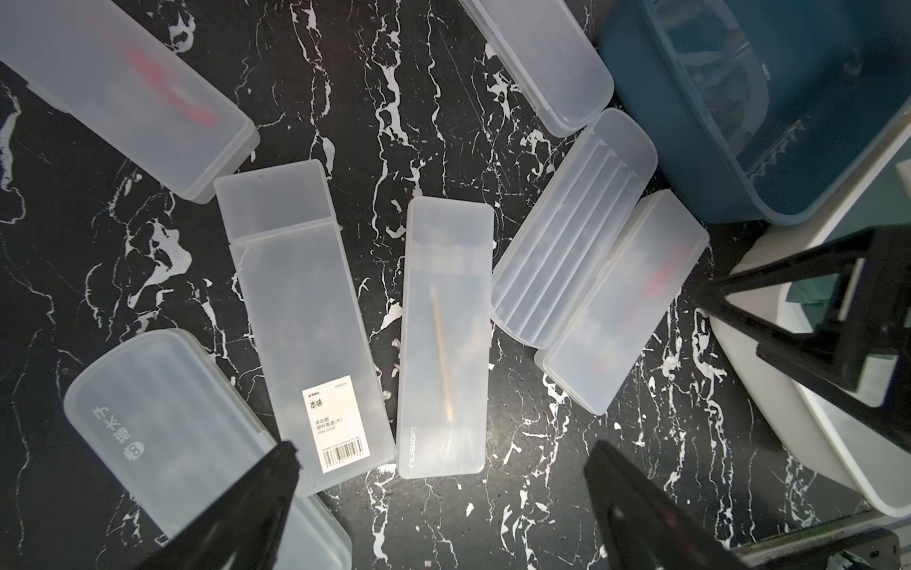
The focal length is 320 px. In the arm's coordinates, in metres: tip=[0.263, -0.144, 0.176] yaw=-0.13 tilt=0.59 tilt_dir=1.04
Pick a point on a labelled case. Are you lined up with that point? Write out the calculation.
Labelled case: pixel (306, 321)
Going straight down, the gripper lands at: (392, 359)
Gap right in the picture ≈ -0.061 m
Gap up in the picture ≈ 0.030 m
Picture right, in the arm's axes = (cos(yaw), sin(yaw)) = (cos(-0.13), sin(-0.13)) = (0.992, -0.130)
Picture up, in the arm's axes = (-sin(yaw), cos(yaw)) = (0.130, 0.992)
Move = gap right · picture right + gap up · picture up = -0.061 · (0.992, -0.130) + 0.030 · (0.130, 0.992) = (-0.057, 0.038) m
Target = tip + move = (0.263, -0.144) + (-0.057, 0.038) = (0.206, -0.106) m
Distance to move = √((-0.057)² + 0.038²) = 0.069 m
Lined up (within 0.02 m)? 0.069 ≥ 0.02, so no
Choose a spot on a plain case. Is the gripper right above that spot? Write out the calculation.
Plain case: pixel (447, 336)
Going straight down, the gripper lands at: (392, 359)
Gap right in the picture ≈ 0.040 m
Gap up in the picture ≈ 0.017 m
Picture right, in the arm's axes = (cos(yaw), sin(yaw)) = (cos(-0.13), sin(-0.13)) = (0.992, -0.130)
Picture up, in the arm's axes = (-sin(yaw), cos(yaw)) = (0.130, 0.992)
Move = gap right · picture right + gap up · picture up = 0.040 · (0.992, -0.130) + 0.017 · (0.130, 0.992) = (0.042, 0.012) m
Target = tip + move = (0.263, -0.144) + (0.042, 0.012) = (0.305, -0.132) m
Distance to move = √(0.042² + 0.012²) = 0.044 m
Lined up (within 0.02 m)? 0.044 ≥ 0.02, so no
